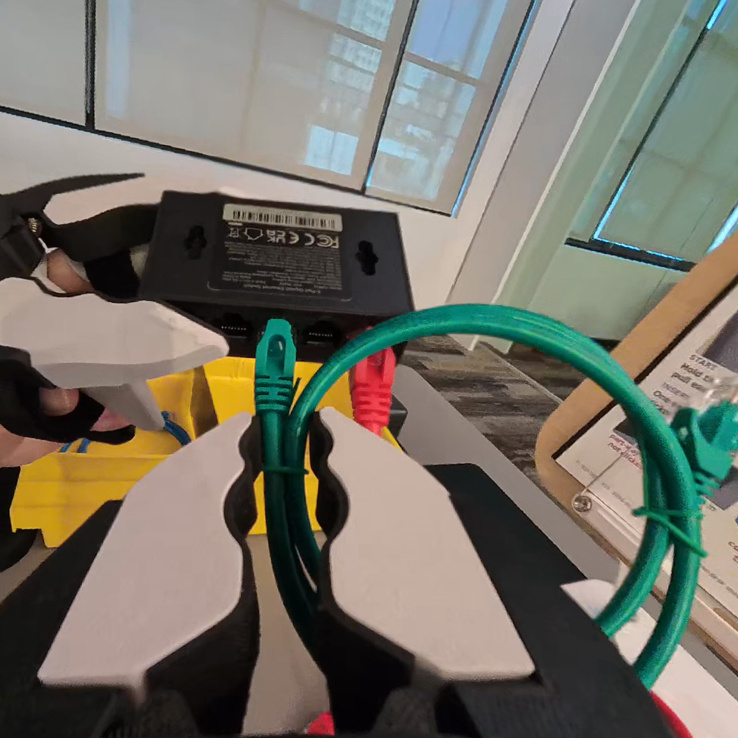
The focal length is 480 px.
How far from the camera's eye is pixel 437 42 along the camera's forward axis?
303.6 centimetres

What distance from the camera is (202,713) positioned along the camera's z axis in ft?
0.816

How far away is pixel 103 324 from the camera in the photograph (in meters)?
0.129

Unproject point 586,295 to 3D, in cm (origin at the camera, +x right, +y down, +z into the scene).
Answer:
(175.2, -54.0, 455.4)

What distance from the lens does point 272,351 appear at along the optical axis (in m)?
0.136

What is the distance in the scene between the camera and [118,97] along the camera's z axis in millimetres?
2343

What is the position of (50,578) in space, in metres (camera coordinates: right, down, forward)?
(-0.051, 0.034, 0.065)

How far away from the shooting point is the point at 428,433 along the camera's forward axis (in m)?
0.679

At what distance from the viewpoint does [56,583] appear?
0.065m

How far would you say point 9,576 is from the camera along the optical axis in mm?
285

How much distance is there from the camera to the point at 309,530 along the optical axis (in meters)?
0.124

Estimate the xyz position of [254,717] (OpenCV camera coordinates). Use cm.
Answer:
(-7.2, 22.0, 26.4)
